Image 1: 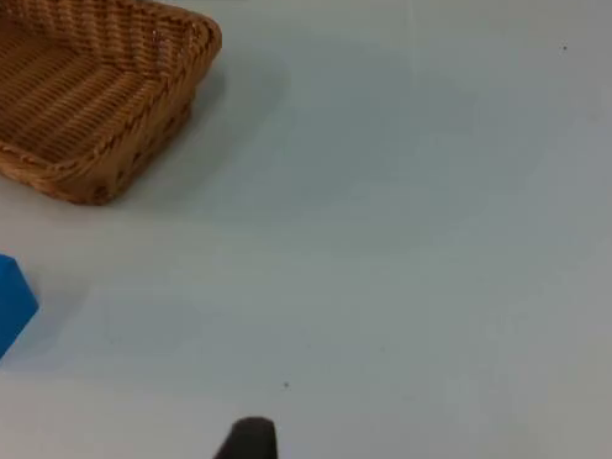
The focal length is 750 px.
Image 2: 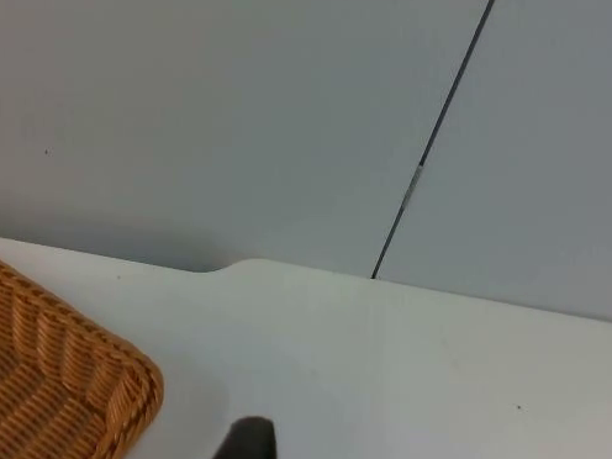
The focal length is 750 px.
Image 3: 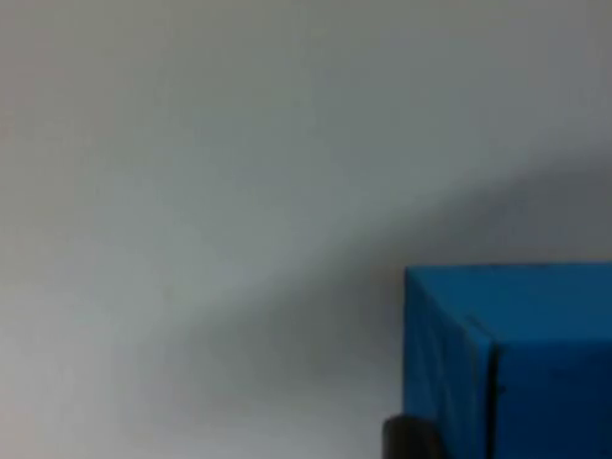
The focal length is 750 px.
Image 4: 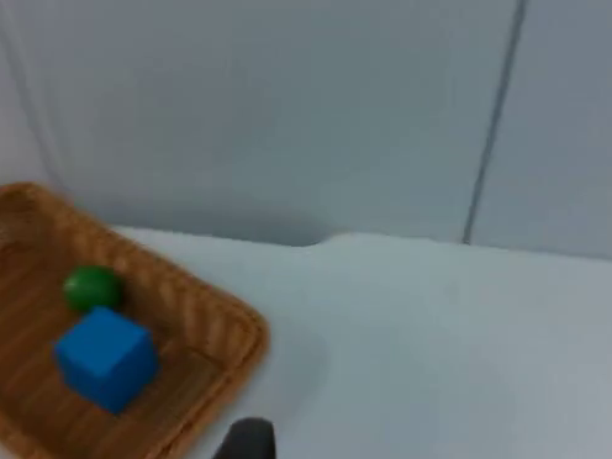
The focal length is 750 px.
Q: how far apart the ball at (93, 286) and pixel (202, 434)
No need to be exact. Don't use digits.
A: Fifteen centimetres.
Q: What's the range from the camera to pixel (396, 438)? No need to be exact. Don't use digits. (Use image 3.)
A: Ten centimetres.
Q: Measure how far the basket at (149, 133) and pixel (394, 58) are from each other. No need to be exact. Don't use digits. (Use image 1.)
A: Twenty-four centimetres.
